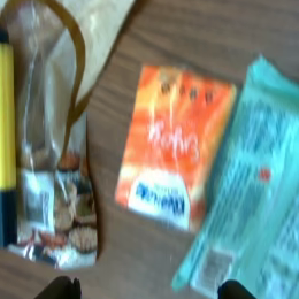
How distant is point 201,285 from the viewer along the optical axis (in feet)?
0.642

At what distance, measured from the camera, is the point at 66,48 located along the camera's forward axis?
206mm

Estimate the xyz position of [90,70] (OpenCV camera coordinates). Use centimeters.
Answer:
(-3.4, -4.6, 21.9)

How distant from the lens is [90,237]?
0.745ft

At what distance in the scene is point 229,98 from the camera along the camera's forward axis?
17.2cm

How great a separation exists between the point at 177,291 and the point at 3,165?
12.3 centimetres

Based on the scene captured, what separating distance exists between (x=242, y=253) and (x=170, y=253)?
5.0 centimetres

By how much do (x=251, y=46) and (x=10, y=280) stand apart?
22.8 centimetres

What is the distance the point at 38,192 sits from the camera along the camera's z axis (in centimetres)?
21.2

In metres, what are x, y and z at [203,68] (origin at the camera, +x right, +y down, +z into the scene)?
(0.029, -0.043, 0.202)

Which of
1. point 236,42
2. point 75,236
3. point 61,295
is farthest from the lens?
point 75,236

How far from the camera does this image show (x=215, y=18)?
19.7cm

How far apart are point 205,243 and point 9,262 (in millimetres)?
158

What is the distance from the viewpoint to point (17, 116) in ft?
0.662

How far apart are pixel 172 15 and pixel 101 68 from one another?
5.0 cm

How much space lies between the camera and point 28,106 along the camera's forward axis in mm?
201

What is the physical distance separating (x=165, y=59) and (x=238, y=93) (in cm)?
4.5

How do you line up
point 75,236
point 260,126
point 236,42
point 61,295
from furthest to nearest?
point 75,236 → point 236,42 → point 260,126 → point 61,295

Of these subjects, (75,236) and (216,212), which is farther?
(75,236)

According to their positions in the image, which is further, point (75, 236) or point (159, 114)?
point (75, 236)

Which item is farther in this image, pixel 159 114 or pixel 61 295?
pixel 159 114

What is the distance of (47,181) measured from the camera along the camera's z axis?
21.2 centimetres

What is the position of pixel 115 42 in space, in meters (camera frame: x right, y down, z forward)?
(-0.020, -0.063, 0.220)
